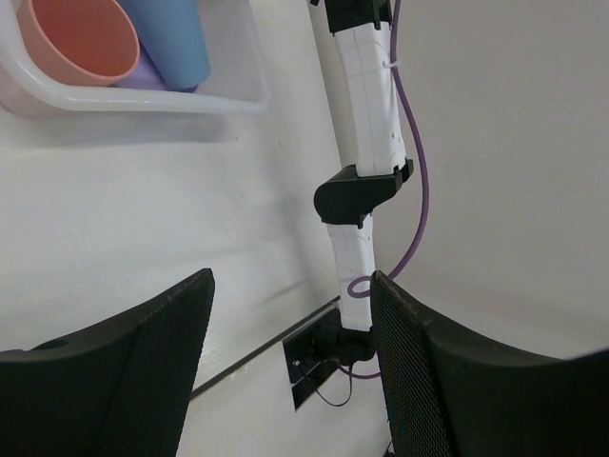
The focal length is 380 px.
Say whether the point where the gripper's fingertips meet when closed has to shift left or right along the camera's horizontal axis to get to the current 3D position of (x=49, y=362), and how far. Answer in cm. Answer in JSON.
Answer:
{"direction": "left", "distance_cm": 3.2}

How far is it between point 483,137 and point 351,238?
42.2cm

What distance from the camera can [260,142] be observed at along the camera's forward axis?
0.680m

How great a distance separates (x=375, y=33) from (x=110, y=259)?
39.8cm

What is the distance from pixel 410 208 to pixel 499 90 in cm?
29.8

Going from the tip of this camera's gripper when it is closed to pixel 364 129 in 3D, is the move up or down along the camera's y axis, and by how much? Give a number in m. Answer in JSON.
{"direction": "up", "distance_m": 0.147}

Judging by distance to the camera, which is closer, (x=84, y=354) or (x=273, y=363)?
(x=84, y=354)

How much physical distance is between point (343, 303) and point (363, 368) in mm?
330

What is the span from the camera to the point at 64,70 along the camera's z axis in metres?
0.296

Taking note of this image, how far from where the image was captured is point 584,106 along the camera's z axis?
662mm

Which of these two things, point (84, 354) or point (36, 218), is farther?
point (36, 218)

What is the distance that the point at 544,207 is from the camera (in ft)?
2.377

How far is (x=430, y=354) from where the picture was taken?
0.075 m

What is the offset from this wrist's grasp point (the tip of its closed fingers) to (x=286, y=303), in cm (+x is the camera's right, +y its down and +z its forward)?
(-2.6, 11.2, 52.9)

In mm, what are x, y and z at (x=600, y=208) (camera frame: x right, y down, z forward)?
(538, -42, 671)

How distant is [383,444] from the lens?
899mm

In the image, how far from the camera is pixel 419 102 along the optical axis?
0.822 m

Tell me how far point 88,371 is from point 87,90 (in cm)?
30.9

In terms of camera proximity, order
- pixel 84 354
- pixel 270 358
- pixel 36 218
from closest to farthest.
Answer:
1. pixel 84 354
2. pixel 36 218
3. pixel 270 358

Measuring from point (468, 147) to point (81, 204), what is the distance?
716mm

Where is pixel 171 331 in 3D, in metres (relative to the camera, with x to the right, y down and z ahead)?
(-0.037, 0.027, 0.103)

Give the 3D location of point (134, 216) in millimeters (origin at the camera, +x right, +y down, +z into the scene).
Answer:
(-210, -19, 460)

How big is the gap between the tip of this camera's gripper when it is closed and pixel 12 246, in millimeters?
341

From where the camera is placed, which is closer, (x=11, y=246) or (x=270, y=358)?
(x=11, y=246)

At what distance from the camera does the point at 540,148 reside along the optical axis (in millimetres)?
711

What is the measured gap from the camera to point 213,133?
58.9cm

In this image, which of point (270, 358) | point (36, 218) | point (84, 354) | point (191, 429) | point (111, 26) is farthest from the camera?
point (270, 358)
